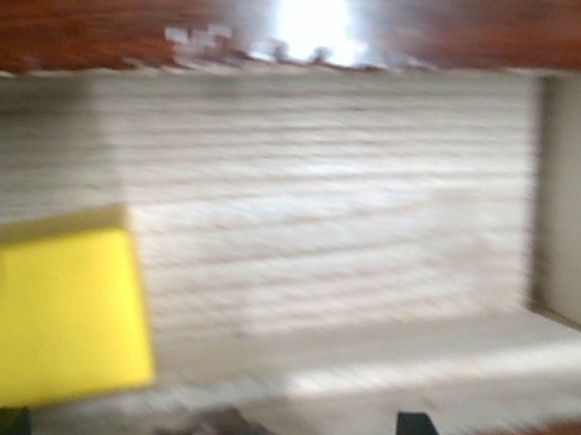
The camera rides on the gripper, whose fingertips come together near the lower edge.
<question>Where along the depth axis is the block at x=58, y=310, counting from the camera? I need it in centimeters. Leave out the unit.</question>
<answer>17.9</answer>
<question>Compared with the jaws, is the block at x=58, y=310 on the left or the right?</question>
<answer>left</answer>
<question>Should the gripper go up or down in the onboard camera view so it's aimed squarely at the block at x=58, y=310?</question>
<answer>up</answer>
